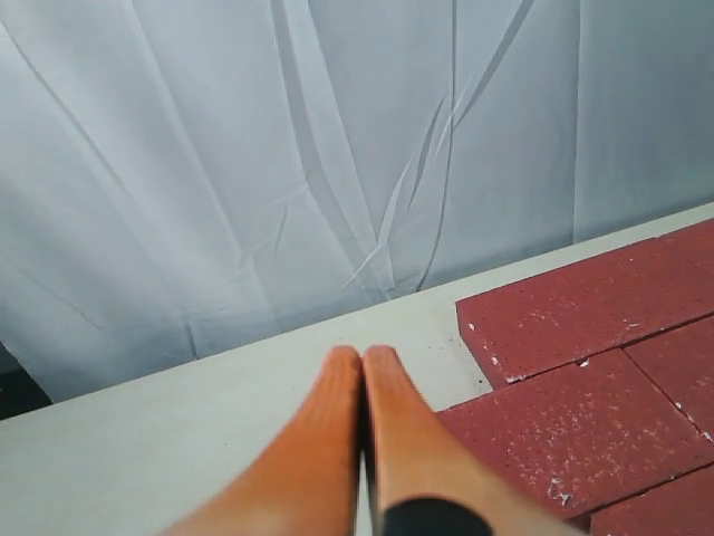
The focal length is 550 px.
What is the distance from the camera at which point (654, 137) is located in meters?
0.677

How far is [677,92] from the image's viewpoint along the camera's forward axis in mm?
649

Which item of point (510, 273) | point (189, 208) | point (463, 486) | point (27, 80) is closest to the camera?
point (463, 486)

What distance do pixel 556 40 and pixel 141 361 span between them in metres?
0.608

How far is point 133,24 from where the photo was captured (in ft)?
1.586

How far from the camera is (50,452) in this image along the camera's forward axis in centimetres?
58.8

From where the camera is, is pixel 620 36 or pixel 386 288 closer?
pixel 620 36

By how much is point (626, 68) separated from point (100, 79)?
54.5 cm

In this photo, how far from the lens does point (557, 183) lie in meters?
0.684

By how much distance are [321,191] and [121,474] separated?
0.353 metres

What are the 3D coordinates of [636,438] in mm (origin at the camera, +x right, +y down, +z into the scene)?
(225, 156, 443)

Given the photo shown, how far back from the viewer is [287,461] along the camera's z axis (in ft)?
0.243

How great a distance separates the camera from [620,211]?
733mm

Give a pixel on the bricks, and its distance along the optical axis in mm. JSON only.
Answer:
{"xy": [581, 306], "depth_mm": 568}

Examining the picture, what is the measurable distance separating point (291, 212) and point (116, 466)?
12.43 inches

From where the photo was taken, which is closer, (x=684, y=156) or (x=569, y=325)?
(x=569, y=325)

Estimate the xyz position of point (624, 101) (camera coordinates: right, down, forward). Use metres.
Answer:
(0.310, -0.163, 0.639)

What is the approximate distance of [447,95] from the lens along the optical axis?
586 millimetres
